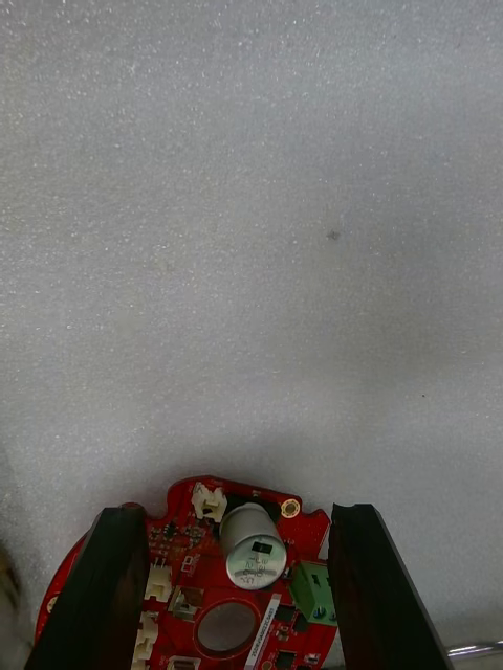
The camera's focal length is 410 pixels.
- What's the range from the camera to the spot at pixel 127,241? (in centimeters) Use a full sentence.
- The depth of the spot at pixel 127,241 is 9.9 cm.
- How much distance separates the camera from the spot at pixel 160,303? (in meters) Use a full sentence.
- The distance between the lens and the spot at pixel 160,303 is 0.104 m.
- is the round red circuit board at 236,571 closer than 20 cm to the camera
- Yes.
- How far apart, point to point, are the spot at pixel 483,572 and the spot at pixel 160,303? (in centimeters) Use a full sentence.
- The actual distance between the spot at pixel 483,572 and the spot at pixel 160,303 is close to 14.3 cm.
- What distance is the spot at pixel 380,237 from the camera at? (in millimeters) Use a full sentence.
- The spot at pixel 380,237 is at a depth of 104 mm.
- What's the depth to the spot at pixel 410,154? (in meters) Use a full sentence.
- Measured from the camera, the spot at pixel 410,154 is 0.098 m away.
